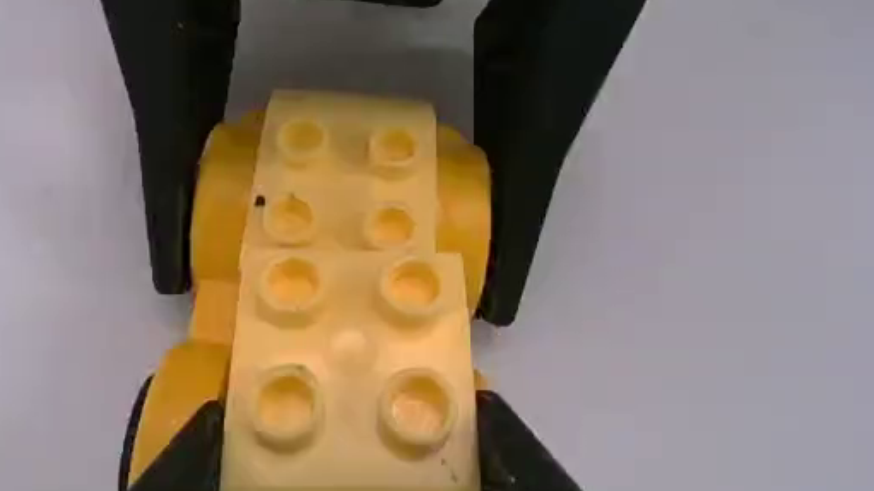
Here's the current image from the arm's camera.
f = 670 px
The light yellow block at [351, 445] is located 0.5 inches from the end effector's fingertips.
